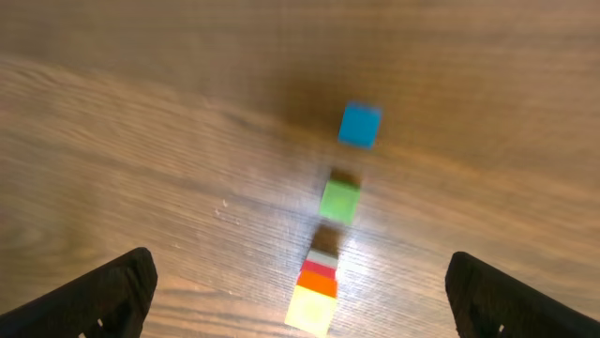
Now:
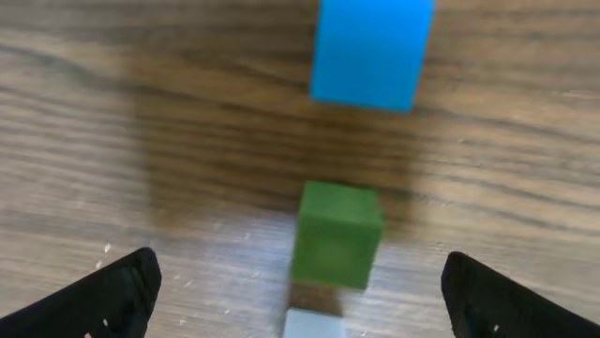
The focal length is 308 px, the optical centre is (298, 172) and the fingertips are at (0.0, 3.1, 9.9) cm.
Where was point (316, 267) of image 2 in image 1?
[331, 207]
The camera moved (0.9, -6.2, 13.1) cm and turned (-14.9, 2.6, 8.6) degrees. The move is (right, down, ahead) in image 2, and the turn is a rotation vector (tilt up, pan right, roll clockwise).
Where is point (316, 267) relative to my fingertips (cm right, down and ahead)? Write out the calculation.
Match in image 1: (331, 207)
Lens distortion: small
Corrected for the turn = (331, 207) rotated by (14.9, -2.6, -8.6) degrees = (316, 122)
Shift in y = 122 - 267 = -145 px
Pixels from centre = 122 - 172 = -50 px
Depth = (focal length * move down - pixels from centre * move ahead) / shift = (308 * (-6.2) - (-50) * 13.1) / (-145) = (-1909.6 - (-655)) / (-145) = -1254.6 / (-145) = 8.7 cm
Right of the camera = (x - centre x) * depth / focal length = (316 - 298) * 8.7 / 308 = 0.5 cm
Down from the camera = (y - centre y) * depth / focal length = (267 - 172) * 8.7 / 308 = 2.7 cm
Offset = (right, down, depth) - fingertips = (0.5, 2.7, 8.7) - (0.0, 3.1, 9.9) = (0.5, -0.4, -1.2) cm
Is that point where the fingertips would close? yes
